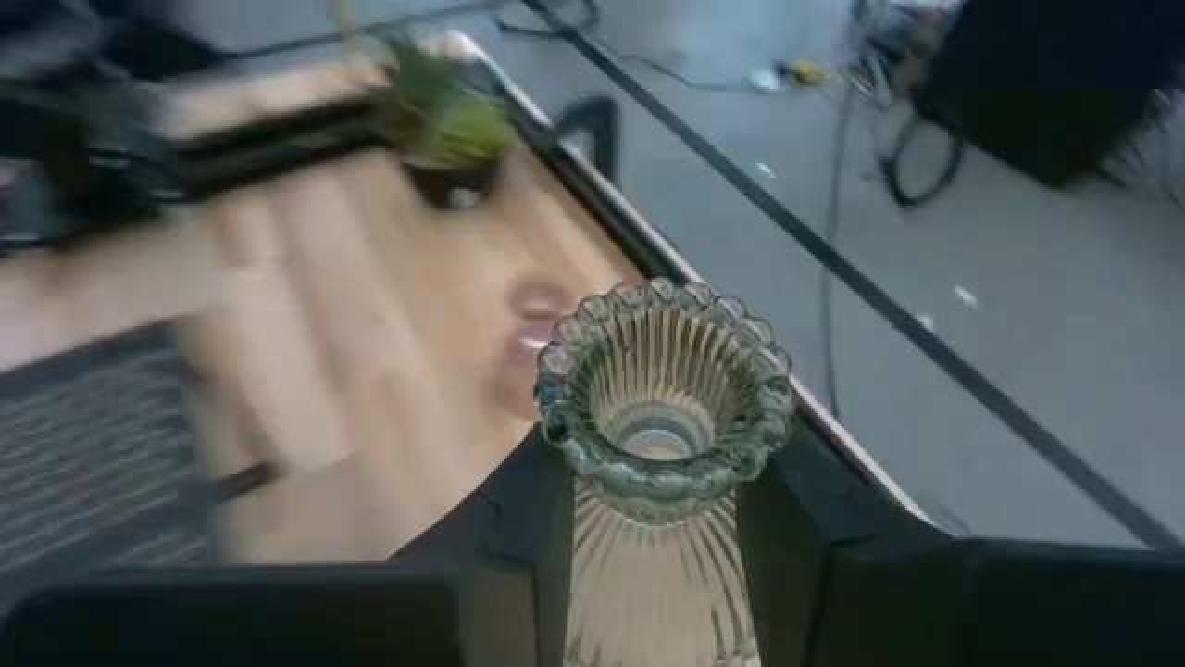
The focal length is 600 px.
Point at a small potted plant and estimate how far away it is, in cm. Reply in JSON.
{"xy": [441, 123], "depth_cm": 49.0}
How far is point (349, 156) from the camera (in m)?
0.58
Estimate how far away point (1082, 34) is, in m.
1.84
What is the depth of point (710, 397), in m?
0.10
